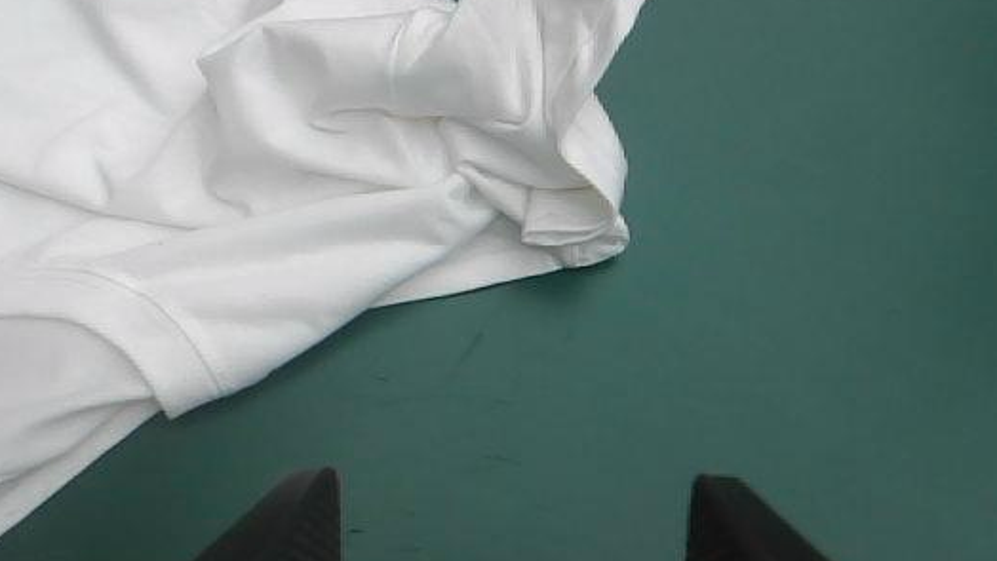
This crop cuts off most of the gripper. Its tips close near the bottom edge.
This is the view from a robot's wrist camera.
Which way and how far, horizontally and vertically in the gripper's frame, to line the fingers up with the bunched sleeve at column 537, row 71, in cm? Shift 1.0 cm right and 2.8 cm up.
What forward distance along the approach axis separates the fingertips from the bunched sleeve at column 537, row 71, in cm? About 24.0 cm along the axis.
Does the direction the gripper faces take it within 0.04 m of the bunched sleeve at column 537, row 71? Yes
